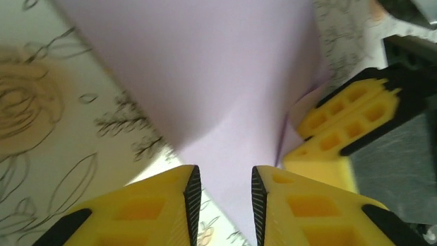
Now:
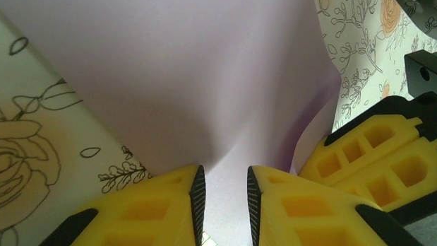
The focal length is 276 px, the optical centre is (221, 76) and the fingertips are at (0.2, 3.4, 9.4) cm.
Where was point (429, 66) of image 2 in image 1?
[399, 45]
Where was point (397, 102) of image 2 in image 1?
[371, 71]
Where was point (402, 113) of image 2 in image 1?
[374, 77]
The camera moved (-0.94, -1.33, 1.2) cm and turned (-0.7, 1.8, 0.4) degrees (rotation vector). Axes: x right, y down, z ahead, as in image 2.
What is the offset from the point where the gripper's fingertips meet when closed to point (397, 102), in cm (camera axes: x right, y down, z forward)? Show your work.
Same point in image 1: (371, 71)
Lens distortion: small
Without the rotation = (371, 71) rotated by (0.7, -1.8, -0.4) degrees = (360, 67)
Disparity in x = 360 − 397 = -37 px
Pixels from centre = 360 − 221 = 139 px
Depth = (focal length × move right − pixels from centre × move ahead) ÷ disparity = (276 × (-0.94) − 139 × 1.2) ÷ (-37) = (-259.44 − 166.8) ÷ (-37) = -426.24 ÷ (-37) = 11.5 cm
Right of the camera = (x − centre x) × depth ÷ focal length = (397 − 221) × 11.5 ÷ 276 = 7.3 cm
Down from the camera = (y − centre y) × depth ÷ focal length = (102 − 76) × 11.5 ÷ 276 = 1.1 cm
Offset = (right, down, depth) − fingertips = (7.3, 1.1, 11.5) − (0.2, 3.4, 9.4) = (7.1, -2.3, 2.1) cm
If I closed now, would that point be between the fingertips? no
